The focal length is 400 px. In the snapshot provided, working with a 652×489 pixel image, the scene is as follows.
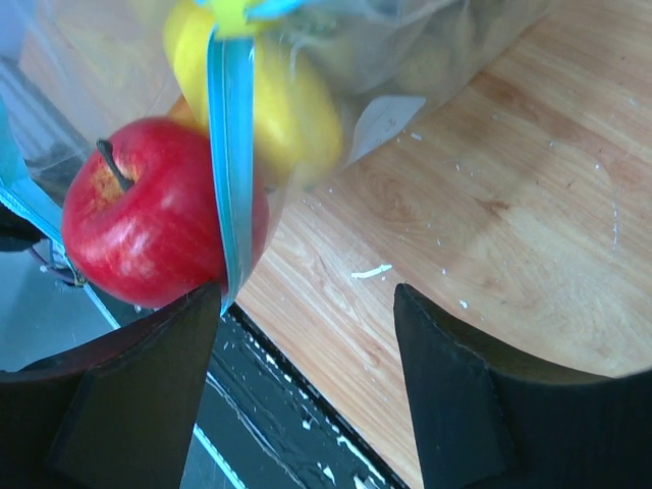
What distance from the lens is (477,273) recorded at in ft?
0.898

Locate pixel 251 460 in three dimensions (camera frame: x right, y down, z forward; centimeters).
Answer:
(-6.7, 20.3, 36.5)

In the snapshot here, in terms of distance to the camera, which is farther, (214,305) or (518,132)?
(518,132)

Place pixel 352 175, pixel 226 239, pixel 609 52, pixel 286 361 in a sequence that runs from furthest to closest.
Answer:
pixel 286 361
pixel 352 175
pixel 609 52
pixel 226 239

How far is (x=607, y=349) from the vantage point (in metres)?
0.241

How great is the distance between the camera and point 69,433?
0.201 ft

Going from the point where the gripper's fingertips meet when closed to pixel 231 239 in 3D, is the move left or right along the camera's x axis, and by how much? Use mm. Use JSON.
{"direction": "left", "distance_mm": 26}

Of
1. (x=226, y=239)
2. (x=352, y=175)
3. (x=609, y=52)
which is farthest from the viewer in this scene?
(x=352, y=175)

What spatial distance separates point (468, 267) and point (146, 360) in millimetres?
236

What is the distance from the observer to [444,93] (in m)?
0.272

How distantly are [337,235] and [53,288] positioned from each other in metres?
0.402

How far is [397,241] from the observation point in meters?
0.299

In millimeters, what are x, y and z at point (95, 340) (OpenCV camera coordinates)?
(-53, 23, 91)

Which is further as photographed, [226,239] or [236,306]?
[236,306]

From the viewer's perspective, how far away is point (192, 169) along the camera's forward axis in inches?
5.62

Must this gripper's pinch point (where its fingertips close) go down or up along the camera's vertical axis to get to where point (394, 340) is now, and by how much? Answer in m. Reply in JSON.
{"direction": "down", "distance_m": 0.056}

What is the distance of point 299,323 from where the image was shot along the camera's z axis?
0.340 metres

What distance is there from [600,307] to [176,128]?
0.848ft

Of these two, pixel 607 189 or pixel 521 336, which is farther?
pixel 521 336

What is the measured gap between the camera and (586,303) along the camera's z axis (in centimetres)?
24.5

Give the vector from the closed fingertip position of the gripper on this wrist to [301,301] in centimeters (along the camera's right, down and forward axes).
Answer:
(-1.2, 3.1, 18.9)

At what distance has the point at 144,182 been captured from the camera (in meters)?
0.141

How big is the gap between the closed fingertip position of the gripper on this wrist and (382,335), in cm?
17.4

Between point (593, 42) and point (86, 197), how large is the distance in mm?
291

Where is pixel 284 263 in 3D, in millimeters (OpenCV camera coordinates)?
(-33, 19, 345)

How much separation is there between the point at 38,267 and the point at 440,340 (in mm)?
580

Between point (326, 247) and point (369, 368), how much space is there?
10.2 centimetres
